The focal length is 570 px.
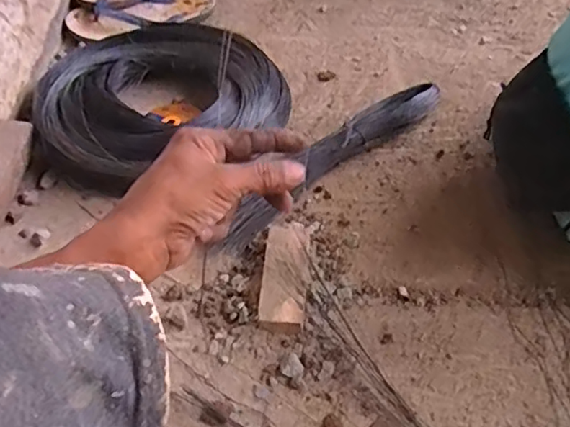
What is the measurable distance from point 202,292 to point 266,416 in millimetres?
180

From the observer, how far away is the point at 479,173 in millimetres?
828

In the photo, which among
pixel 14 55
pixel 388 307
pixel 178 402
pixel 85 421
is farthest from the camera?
pixel 14 55

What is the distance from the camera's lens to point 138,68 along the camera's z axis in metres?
0.92

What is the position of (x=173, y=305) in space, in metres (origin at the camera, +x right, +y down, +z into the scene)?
(-0.138, 0.115, 0.710)

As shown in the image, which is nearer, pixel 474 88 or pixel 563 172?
pixel 563 172

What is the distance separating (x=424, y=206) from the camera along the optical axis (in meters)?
0.80

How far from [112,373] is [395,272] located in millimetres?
548

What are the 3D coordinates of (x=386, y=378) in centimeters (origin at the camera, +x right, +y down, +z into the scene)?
(11.7, 19.0, 64.8)

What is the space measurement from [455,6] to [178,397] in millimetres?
859

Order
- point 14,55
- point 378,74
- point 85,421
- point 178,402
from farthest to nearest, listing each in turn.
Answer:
point 378,74 > point 14,55 > point 178,402 > point 85,421

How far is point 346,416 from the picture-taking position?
62.2 centimetres

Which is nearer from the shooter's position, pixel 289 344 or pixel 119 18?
pixel 289 344

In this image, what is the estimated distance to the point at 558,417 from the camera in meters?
0.61

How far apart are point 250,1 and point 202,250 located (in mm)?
566

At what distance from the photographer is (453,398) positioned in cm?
63.3

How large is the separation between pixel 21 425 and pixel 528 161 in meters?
0.69

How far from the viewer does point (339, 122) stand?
2.964ft

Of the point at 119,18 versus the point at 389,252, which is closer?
the point at 389,252

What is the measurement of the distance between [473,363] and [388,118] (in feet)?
1.24

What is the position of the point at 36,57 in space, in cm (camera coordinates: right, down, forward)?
(-39.0, -24.5, 92.5)

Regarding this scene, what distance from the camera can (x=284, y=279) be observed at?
2.258 feet

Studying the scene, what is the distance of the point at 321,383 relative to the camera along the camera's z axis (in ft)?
2.12
